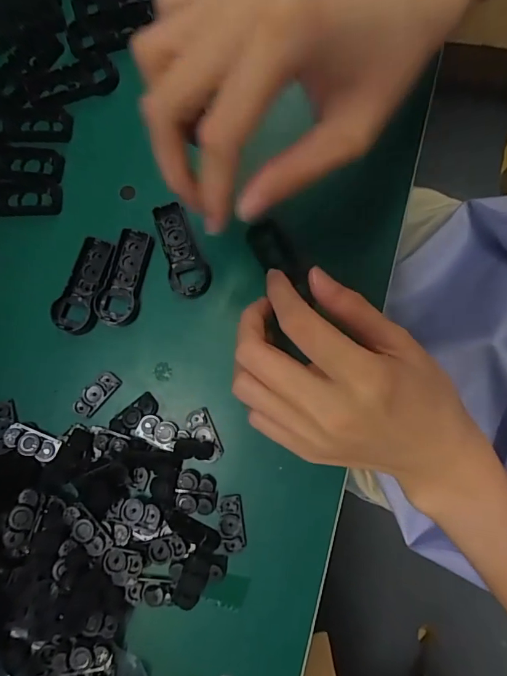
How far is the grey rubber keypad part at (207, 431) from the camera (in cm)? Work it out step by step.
Endpoints: (194, 410), (215, 461)
Real span ~ 3.0 cm
Apparent span = sqrt((215 - 194)**2 + (461 - 410)**2) = 55 px
Focal length ~ 430 px
Depth = focal length * real span / apparent span = 430 * 3.0 / 55 = 23.5 cm
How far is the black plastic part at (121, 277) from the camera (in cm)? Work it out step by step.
Endpoints: (134, 230), (113, 325)
Real span ~ 5.6 cm
Apparent span = sqrt((134 - 113)**2 + (325 - 230)**2) = 97 px
Depth = focal length * real span / apparent span = 430 * 5.6 / 97 = 24.8 cm
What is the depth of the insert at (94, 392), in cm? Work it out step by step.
Endpoints: (114, 373), (76, 414)
Real span ~ 3.0 cm
Apparent span = sqrt((114 - 76)**2 + (414 - 373)**2) = 56 px
Depth = focal length * real span / apparent span = 430 * 3.0 / 56 = 23.0 cm
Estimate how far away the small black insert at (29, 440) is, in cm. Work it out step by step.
Endpoints: (4, 431), (56, 455)
Real span ~ 3.0 cm
Apparent span = sqrt((56 - 4)**2 + (455 - 431)**2) = 57 px
Depth = focal length * real span / apparent span = 430 * 3.0 / 57 = 22.6 cm
